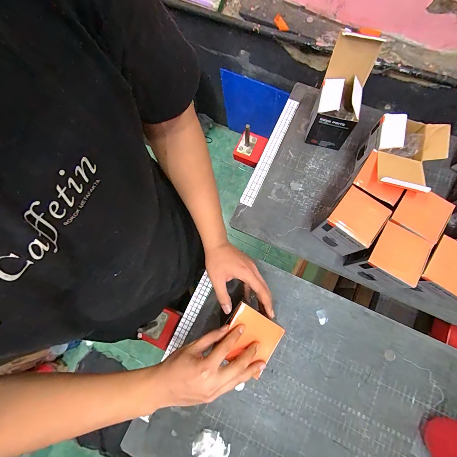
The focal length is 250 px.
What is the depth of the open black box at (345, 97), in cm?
55.2
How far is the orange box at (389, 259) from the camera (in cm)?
49.4
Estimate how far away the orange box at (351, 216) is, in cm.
52.1
